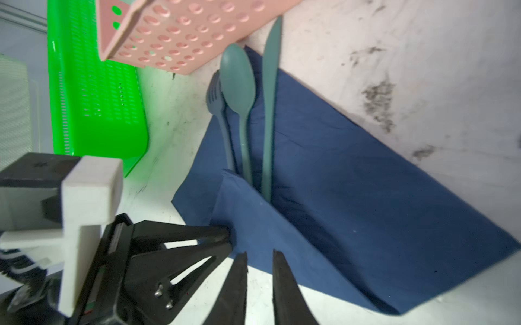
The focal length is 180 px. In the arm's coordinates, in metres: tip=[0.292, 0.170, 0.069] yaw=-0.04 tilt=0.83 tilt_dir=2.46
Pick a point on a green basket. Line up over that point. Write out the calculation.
Green basket: at (96, 103)
Spot straight below the gripper: (297, 233)
Gap right in the picture ≈ -0.261 m
Gap up in the picture ≈ 0.118 m
Picture right, in the arm's axes = (cos(yaw), sin(yaw)) = (cos(-0.04), sin(-0.04)) = (0.999, -0.040)
Picture up, in the arm's axes = (-sin(yaw), cos(yaw)) = (0.040, 0.999)
Move = gap right × picture right + gap up × picture up = -0.261 × (0.999, -0.040) + 0.118 × (0.040, 0.999) = (-0.256, 0.128) m
Target = tip + move = (0.292, 0.170) + (-0.256, 0.128) = (0.036, 0.298) m
Length of the move = √((-0.256)² + 0.128²) = 0.286 m
Lined up before the move (within 0.02 m)? 0.286 ≥ 0.02, so no
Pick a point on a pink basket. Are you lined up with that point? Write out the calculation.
Pink basket: at (169, 35)
Spot straight below the gripper: (297, 233)
Gap right in the picture ≈ -0.086 m
Gap up in the picture ≈ 0.141 m
Picture right, in the arm's axes = (cos(yaw), sin(yaw)) = (cos(-0.04), sin(-0.04)) = (0.999, -0.040)
Picture up, in the arm's axes = (-sin(yaw), cos(yaw)) = (0.040, 0.999)
Move = gap right × picture right + gap up × picture up = -0.086 × (0.999, -0.040) + 0.141 × (0.040, 0.999) = (-0.080, 0.144) m
Target = tip + move = (0.292, 0.170) + (-0.080, 0.144) = (0.212, 0.314) m
Length of the move = √((-0.080)² + 0.144²) = 0.165 m
Lined up (within 0.02 m)? 0.165 ≥ 0.02, so no
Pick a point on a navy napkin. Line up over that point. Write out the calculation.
Navy napkin: at (378, 238)
Spot straight below the gripper: (297, 233)
Gap right in the picture ≈ 0.048 m
Gap up in the picture ≈ 0.006 m, ignoring height (the point only appears below the landing spot because of the viewpoint)
Picture right, in the arm's axes = (cos(yaw), sin(yaw)) = (cos(-0.04), sin(-0.04)) = (0.999, -0.040)
Picture up, in the arm's axes = (-sin(yaw), cos(yaw)) = (0.040, 0.999)
Move = gap right × picture right + gap up × picture up = 0.048 × (0.999, -0.040) + 0.006 × (0.040, 0.999) = (0.048, 0.004) m
Target = tip + move = (0.292, 0.170) + (0.048, 0.004) = (0.340, 0.174) m
Length of the move = √(0.048² + 0.004²) = 0.048 m
Lined up before the move (within 0.02 m)? 0.048 ≥ 0.02, so no
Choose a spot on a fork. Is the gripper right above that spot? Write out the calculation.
Fork: at (214, 95)
Spot straight below the gripper: (297, 233)
Gap right in the picture ≈ -0.081 m
Gap up in the picture ≈ 0.105 m
Picture right, in the arm's axes = (cos(yaw), sin(yaw)) = (cos(-0.04), sin(-0.04)) = (0.999, -0.040)
Picture up, in the arm's axes = (-sin(yaw), cos(yaw)) = (0.040, 0.999)
Move = gap right × picture right + gap up × picture up = -0.081 × (0.999, -0.040) + 0.105 × (0.040, 0.999) = (-0.077, 0.108) m
Target = tip + move = (0.292, 0.170) + (-0.077, 0.108) = (0.215, 0.278) m
Length of the move = √((-0.077)² + 0.108²) = 0.133 m
Lined up (within 0.02 m)? 0.133 ≥ 0.02, so no
